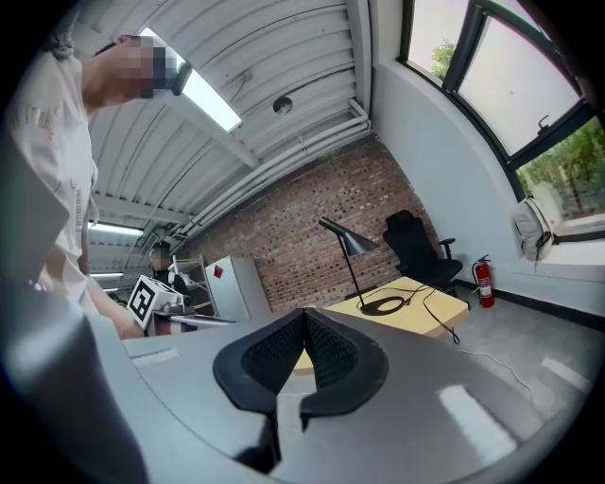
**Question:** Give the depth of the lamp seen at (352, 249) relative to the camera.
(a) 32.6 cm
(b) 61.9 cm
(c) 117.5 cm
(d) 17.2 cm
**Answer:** b

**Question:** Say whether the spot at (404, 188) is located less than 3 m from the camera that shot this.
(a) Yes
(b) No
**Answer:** a

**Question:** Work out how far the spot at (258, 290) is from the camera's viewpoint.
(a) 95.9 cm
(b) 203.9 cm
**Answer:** b

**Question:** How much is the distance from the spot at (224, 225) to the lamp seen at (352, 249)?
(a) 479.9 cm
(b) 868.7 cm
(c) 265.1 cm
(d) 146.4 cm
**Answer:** c

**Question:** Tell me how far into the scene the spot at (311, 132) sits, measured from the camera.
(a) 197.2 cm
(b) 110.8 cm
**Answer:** a

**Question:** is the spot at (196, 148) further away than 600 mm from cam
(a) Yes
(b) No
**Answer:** a

